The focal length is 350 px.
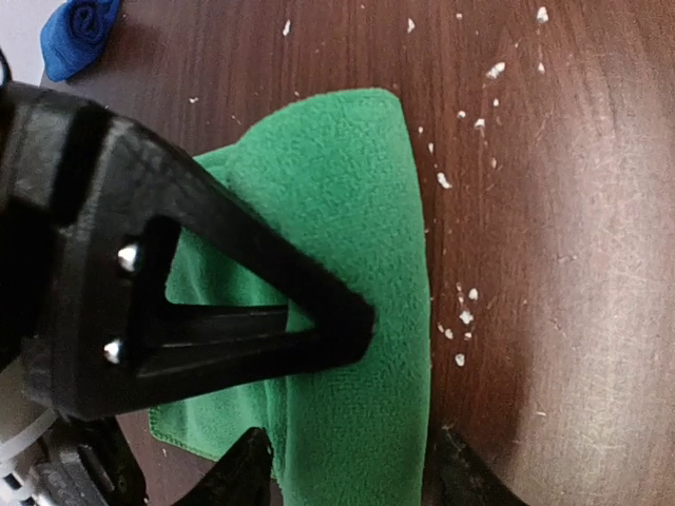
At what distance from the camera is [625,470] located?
86mm

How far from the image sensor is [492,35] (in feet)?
0.349

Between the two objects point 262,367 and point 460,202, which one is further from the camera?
point 460,202

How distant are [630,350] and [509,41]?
116mm

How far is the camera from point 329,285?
0.084 metres

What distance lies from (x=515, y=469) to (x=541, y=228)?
0.286ft

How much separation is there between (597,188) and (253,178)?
0.353ft

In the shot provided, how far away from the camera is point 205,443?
0.150 meters

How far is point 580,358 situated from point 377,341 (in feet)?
0.228

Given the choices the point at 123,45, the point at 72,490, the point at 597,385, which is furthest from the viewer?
the point at 123,45

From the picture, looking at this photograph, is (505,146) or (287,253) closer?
(287,253)

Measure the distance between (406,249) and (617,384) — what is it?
0.087m

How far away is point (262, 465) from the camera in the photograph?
0.256 feet

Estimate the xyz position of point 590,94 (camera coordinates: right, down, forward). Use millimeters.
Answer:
(84, -58, 93)

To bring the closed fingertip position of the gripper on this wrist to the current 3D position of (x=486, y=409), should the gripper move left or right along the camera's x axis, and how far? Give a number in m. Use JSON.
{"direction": "right", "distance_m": 0.048}

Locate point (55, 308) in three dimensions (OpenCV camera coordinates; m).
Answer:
(-0.055, 0.008, 0.051)

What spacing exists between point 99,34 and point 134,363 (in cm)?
34.3

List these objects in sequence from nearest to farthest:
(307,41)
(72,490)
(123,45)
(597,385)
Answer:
(72,490) → (597,385) → (307,41) → (123,45)

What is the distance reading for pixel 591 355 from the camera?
95 millimetres

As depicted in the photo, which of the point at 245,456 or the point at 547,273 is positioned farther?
the point at 547,273

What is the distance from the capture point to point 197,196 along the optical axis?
62mm

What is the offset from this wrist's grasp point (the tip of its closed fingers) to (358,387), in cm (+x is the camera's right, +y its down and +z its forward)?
(0.2, -1.8, 0.4)

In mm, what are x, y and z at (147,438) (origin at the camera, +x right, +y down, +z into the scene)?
(-142, 124, 204)

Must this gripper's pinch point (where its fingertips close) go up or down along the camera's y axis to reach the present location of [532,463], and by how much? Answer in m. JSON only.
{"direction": "down", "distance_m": 0.019}

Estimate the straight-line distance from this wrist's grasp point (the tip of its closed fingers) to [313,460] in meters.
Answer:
0.015

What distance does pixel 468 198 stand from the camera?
11.4 cm

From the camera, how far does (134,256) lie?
0.199ft
